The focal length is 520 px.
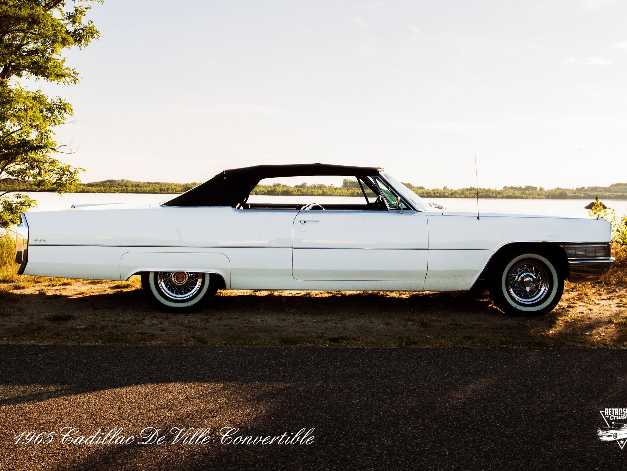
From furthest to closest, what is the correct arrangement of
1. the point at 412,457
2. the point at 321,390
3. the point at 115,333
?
the point at 115,333 → the point at 321,390 → the point at 412,457

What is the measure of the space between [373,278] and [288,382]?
6.49 feet

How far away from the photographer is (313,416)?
2.98 meters

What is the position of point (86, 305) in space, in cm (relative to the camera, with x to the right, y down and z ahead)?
(-249, 77, 577)

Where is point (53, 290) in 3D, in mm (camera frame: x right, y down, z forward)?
(-3281, 687, 6607)

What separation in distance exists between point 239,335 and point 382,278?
153cm

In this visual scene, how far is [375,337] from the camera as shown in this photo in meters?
4.68

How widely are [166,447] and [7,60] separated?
31.7 feet

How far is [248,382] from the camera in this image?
3517 millimetres

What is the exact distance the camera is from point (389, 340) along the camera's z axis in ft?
14.9

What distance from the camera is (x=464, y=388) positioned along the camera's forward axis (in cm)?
345

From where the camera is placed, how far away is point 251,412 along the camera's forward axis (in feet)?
9.95

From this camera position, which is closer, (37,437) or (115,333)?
(37,437)

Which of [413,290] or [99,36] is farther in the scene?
[99,36]

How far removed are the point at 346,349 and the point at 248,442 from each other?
1712 millimetres

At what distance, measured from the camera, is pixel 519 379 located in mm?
3614

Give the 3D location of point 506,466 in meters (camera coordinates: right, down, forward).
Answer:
(0.91, 1.09, 2.46)

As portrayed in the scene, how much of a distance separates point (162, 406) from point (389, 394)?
54.9 inches

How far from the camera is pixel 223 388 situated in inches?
134

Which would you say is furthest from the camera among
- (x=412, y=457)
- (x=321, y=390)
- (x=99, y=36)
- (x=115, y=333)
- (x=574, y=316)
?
(x=99, y=36)

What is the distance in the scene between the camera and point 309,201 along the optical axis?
574 cm

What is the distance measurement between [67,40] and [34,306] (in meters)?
6.37

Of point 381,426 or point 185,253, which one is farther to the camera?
point 185,253
